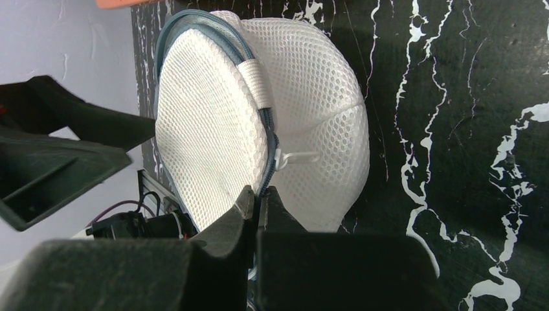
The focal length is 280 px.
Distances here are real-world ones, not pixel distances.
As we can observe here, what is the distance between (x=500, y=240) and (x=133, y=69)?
2.581 feet

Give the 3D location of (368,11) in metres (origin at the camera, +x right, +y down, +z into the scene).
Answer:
(0.067, -0.104, 0.199)

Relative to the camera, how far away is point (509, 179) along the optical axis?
0.486 ft

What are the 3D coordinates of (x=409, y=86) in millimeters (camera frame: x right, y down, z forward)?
(88, -47, 183)

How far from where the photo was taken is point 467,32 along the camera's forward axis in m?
0.155

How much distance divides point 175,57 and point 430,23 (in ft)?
0.522

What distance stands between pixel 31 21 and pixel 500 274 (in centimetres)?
84.0

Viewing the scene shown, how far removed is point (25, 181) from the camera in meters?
0.191

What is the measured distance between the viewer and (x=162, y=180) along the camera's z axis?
63.7 centimetres

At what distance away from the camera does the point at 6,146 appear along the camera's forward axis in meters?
0.183

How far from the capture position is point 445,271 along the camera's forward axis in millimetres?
179

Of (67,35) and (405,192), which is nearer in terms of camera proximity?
(405,192)

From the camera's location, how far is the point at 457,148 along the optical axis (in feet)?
0.544

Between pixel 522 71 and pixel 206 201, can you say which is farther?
pixel 206 201

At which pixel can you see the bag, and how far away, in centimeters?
(214,129), 16.9 centimeters

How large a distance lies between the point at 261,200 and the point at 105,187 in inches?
29.58

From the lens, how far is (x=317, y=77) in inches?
6.46

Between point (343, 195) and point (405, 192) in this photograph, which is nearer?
point (343, 195)
